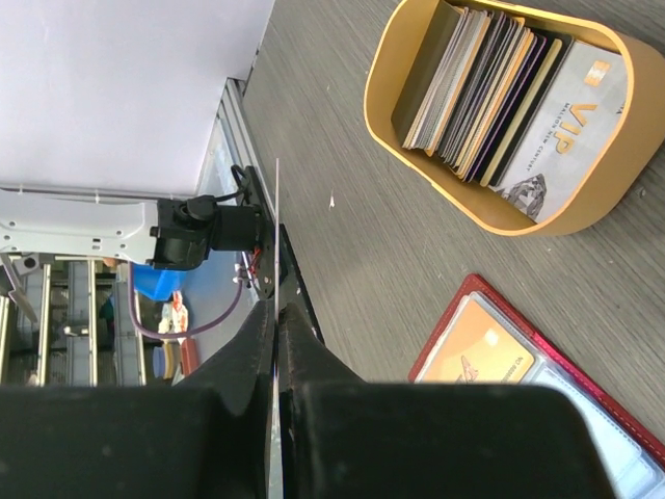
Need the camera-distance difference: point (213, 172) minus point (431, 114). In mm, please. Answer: Point (213, 172) is farther by 519 millimeters.
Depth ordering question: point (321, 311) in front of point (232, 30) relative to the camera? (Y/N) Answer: Y
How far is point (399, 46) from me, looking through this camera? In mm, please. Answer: Roughly 325 millimeters from the viewpoint.
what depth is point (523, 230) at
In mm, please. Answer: 228 millimeters.
